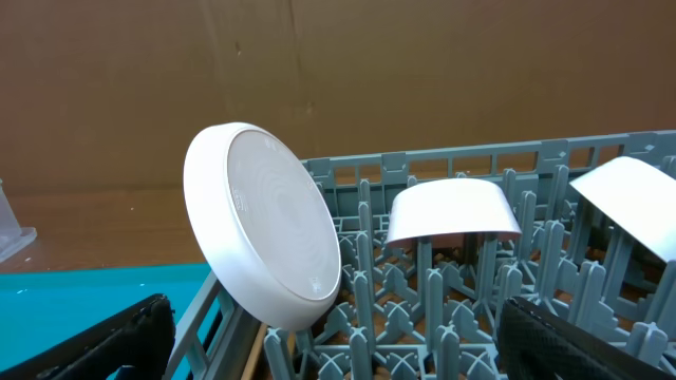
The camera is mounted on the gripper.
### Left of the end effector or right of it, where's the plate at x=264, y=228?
left

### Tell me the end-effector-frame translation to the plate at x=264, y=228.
0.051 metres to the left; 0.057 metres down; 0.139 metres forward.

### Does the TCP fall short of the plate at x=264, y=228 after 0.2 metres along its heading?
No.

